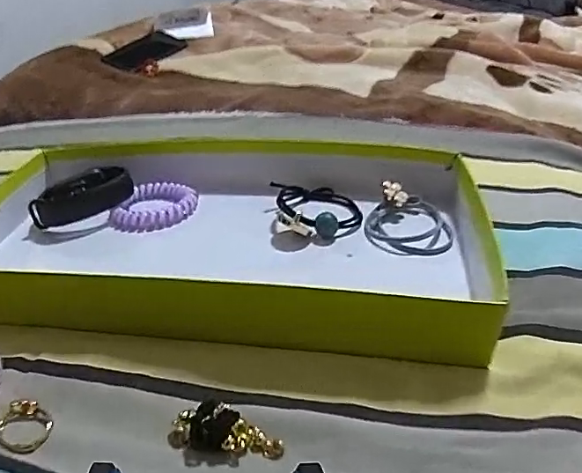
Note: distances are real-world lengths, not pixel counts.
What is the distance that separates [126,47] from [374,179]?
76.4cm

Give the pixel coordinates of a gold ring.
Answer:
[21, 426]

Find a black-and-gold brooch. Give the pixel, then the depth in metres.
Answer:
(219, 426), 0.175 metres

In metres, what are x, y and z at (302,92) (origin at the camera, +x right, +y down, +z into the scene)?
(0.019, -0.194, 0.711)

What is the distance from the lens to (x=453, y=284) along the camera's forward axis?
258 mm

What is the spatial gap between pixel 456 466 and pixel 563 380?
6.9 cm

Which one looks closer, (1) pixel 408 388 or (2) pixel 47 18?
(1) pixel 408 388

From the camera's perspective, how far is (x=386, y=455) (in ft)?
0.568

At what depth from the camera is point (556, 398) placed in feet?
0.632

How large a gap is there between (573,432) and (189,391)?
0.498ft

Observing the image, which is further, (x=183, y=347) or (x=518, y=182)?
(x=518, y=182)

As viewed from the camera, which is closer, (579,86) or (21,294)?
(21,294)

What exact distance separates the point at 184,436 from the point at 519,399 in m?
0.130

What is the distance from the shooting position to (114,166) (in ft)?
1.111

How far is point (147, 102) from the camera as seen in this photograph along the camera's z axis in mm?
732

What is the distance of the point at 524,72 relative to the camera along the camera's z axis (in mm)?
871

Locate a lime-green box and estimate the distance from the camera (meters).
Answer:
[205, 306], 0.211 meters

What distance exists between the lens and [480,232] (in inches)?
10.06

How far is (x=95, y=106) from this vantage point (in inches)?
29.71

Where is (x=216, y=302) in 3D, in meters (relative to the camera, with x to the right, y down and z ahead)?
(-0.029, 0.026, 0.210)
